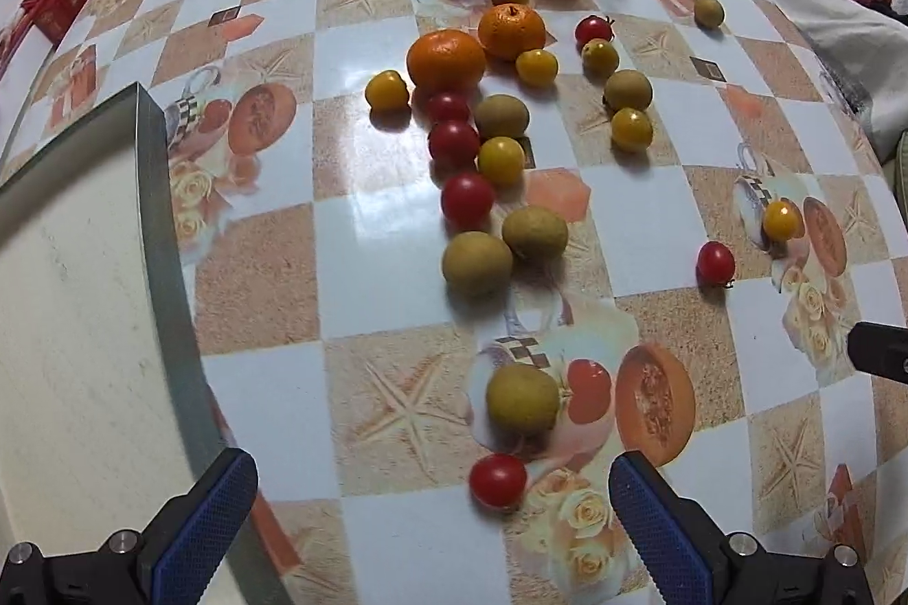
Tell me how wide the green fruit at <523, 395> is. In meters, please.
0.028
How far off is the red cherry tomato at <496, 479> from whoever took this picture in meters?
0.146
